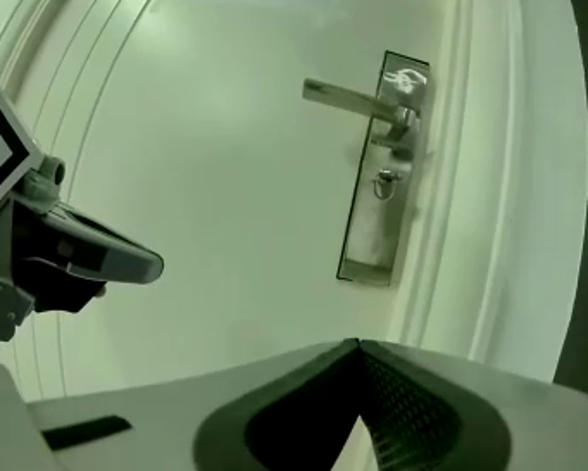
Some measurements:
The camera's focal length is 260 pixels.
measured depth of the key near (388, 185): 12.4 in
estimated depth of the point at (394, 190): 12.3 in
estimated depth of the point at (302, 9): 13.1 in
